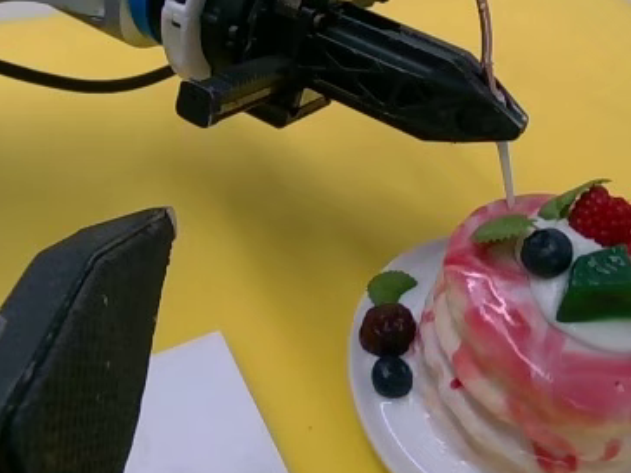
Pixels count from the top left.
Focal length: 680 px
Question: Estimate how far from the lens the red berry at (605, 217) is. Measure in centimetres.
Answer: 20.3 cm.

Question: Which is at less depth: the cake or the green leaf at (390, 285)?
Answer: The cake.

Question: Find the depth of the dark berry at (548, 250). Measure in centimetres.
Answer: 19.6 cm.

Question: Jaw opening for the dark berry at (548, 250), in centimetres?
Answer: 1.5 cm.

